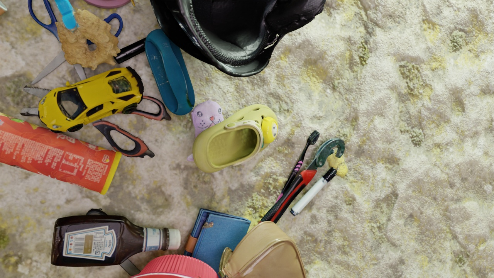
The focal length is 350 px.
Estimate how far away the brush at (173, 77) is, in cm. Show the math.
Edges: (155, 30), (185, 114)
Actual span parallel to the image plane ≈ 14.5 cm
Apparent span = √((185 - 155)² + (114 - 30)²) = 89 px
Depth = focal length · actual span / apparent span = 350 · 14.5 / 89 = 57.0 cm
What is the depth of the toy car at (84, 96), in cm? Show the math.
Edges: (39, 118), (141, 81)
Actual span parallel to the image plane ≈ 16.5 cm
Apparent span = √((141 - 39)² + (118 - 81)²) = 109 px
Depth = focal length · actual span / apparent span = 350 · 16.5 / 109 = 53.0 cm
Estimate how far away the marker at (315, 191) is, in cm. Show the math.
Edges: (335, 169), (292, 214)
Actual span parallel to the image plane ≈ 12.8 cm
Apparent span = √((335 - 292)² + (214 - 169)²) = 62 px
Depth = focal length · actual span / apparent span = 350 · 12.8 / 62 = 72.3 cm
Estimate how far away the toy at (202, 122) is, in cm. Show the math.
Edges: (222, 111), (187, 159)
Actual span parallel to the image plane ≈ 10.4 cm
Apparent span = √((222 - 187)² + (159 - 111)²) = 59 px
Depth = focal length · actual span / apparent span = 350 · 10.4 / 59 = 61.7 cm
